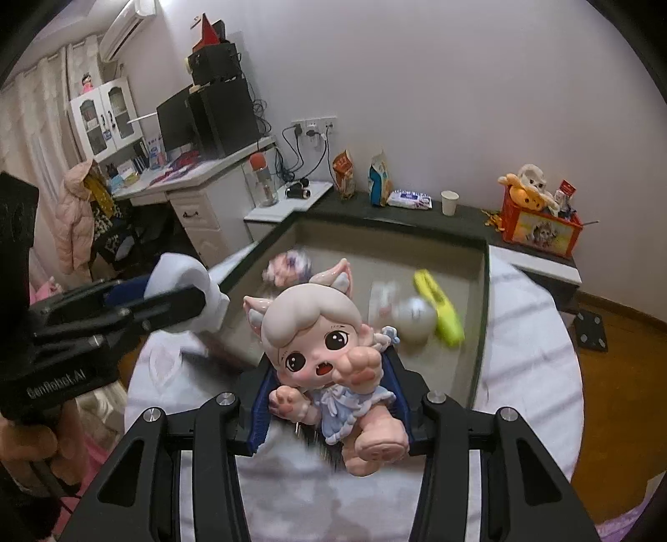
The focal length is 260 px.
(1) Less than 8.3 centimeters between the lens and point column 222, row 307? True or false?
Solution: false
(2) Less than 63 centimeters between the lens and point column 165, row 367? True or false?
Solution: true
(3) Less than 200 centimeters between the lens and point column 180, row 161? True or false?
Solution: true
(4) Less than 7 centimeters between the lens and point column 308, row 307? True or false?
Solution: false
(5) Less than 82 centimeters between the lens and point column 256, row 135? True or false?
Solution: false
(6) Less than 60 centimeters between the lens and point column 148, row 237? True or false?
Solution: false
